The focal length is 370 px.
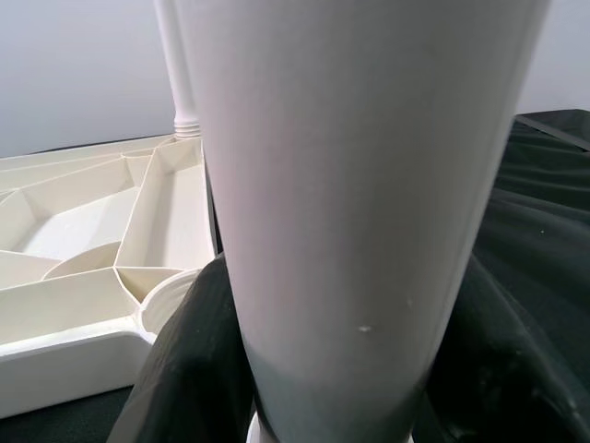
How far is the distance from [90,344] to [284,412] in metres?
0.116

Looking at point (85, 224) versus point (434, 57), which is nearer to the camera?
point (434, 57)

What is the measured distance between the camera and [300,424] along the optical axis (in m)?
0.061

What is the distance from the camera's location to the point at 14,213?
0.986 feet

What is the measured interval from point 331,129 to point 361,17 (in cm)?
1.3

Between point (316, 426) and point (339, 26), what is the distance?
0.059 meters

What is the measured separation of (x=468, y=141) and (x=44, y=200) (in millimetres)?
360

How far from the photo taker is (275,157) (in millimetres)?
51

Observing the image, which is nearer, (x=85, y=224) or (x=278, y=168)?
(x=278, y=168)

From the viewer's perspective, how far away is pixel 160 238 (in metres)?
0.276

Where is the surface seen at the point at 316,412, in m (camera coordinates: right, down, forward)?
(0.003, 0.031, 0.059)

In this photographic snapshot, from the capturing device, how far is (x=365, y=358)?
5.4cm

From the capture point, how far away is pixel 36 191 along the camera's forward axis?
32.2 centimetres

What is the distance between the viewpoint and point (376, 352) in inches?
2.11

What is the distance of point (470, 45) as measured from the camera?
44 mm

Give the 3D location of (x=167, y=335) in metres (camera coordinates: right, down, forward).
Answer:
(-0.020, 0.019, 0.059)

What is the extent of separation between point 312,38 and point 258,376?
51 mm

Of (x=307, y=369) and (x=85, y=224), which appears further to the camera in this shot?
(x=85, y=224)

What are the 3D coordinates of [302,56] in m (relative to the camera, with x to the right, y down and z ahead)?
(0.001, -0.019, 0.044)

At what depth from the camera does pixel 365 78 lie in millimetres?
45
